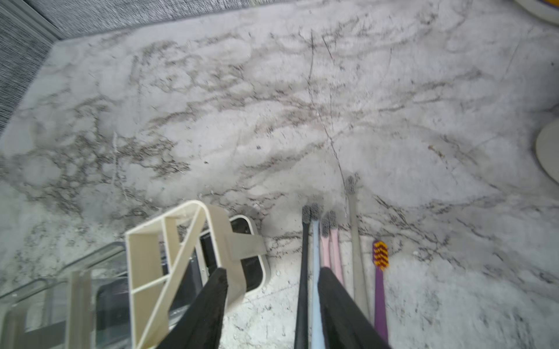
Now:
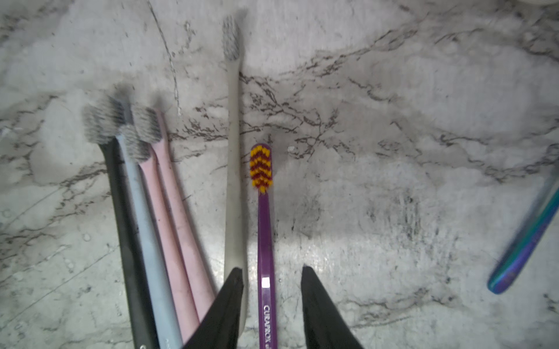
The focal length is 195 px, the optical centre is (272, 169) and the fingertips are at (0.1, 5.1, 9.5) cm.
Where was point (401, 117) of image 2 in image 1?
[501, 252]
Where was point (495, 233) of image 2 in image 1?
out of view
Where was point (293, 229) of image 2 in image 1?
[416, 311]
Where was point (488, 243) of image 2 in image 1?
out of view
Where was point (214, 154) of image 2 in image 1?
[363, 244]
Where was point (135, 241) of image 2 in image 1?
[306, 284]
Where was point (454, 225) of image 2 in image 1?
out of view
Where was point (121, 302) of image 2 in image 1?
[286, 325]
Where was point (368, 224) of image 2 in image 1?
[482, 328]
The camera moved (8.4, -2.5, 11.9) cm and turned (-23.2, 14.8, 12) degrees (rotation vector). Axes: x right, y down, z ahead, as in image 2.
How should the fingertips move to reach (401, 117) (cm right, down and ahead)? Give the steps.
Same point in image 1: (501, 252)
Lens distortion: small, but non-square pixels can throw off triangulation
Depth by eye ≈ 12.6 cm
Right of the camera ≈ 8.4 cm
Down from the camera ≈ -3.1 cm
Offset = (right, down, depth) − fingertips = (8.4, -3.1, 12.6) − (0.1, 5.1, 9.5) = (8.3, -8.2, 3.1) cm
Is that point where the fingertips would close? no
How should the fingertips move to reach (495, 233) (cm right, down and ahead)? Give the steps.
Same point in image 1: out of view, so can't triangulate
Depth by eye ≈ 13.1 cm
Right of the camera ≈ 15.0 cm
Down from the camera ≈ 4.0 cm
Offset = (right, down, depth) − fingertips = (15.0, 4.0, 13.1) − (0.1, 5.1, 9.5) = (14.9, -1.1, 3.6) cm
Is that point where the fingertips would close? no
